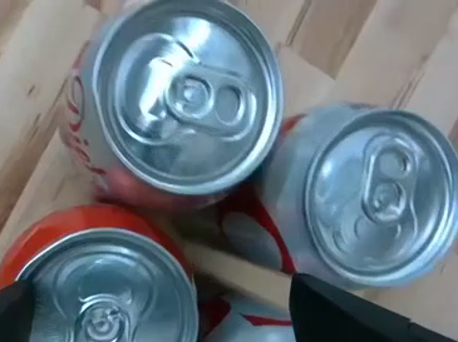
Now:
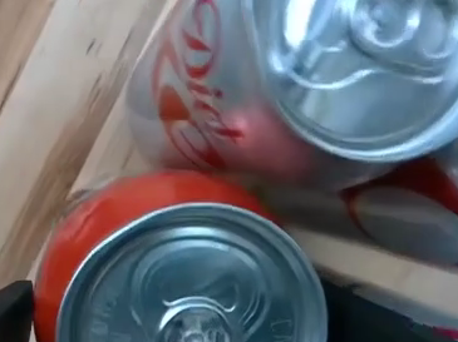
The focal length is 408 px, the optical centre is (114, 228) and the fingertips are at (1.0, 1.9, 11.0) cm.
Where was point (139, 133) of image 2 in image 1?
[71, 163]
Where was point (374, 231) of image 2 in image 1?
[234, 245]
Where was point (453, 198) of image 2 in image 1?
[266, 219]
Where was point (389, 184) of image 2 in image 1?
[236, 209]
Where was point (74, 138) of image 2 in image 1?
[16, 167]
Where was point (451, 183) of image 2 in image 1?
[264, 208]
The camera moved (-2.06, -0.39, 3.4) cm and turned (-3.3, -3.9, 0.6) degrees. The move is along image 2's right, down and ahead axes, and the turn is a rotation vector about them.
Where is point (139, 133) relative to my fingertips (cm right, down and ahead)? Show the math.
Match in image 1: (71, 163)
Lens distortion: small
With the camera's turn undone = (71, 163) rotated by (3.3, 3.9, -0.6) degrees = (98, 139)
Parallax in x = 98 - 139 = -41 px
Pixels from centre = 98 - 114 = -16 px
Depth = (focal length * move right - pixels from centre * move ahead) / parallax = (408 * (-2.06) - (-16) * 3.4) / (-41) = (-840.48 - (-54.4)) / (-41) = -786.08 / (-41) = 19.2 cm
Right of the camera = (x - centre x) * depth / focal length = (139 - 114) * 19.2 / 408 = 1.2 cm
Down from the camera = (y - centre y) * depth / focal length = (133 - 228) * 19.2 / 408 = -4.5 cm
Offset = (right, down, depth) - fingertips = (1.2, -4.5, 19.2) - (1.0, 1.9, 11.0) = (0.2, -6.4, 8.2) cm
Is that point where the fingertips would close? no
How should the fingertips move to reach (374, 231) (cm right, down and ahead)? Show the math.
Match in image 1: (234, 245)
Lens distortion: small
With the camera's turn undone = (234, 245) rotated by (3.3, 3.9, -0.6) degrees = (265, 220)
Parallax in x = 265 - 374 = -109 px
Pixels from centre = 265 - 114 = 151 px
Depth = (focal length * move right - pixels from centre * move ahead) / parallax = (408 * (-2.06) - 151 * 3.4) / (-109) = (-840.48 - 513.4) / (-109) = -1353.88 / (-109) = 12.4 cm
Right of the camera = (x - centre x) * depth / focal length = (374 - 114) * 12.4 / 408 = 7.9 cm
Down from the camera = (y - centre y) * depth / focal length = (231 - 228) * 12.4 / 408 = 0.1 cm
Offset = (right, down, depth) - fingertips = (7.9, 0.1, 12.4) - (1.0, 1.9, 11.0) = (6.9, -1.8, 1.4) cm
Is that point where the fingertips would close? no
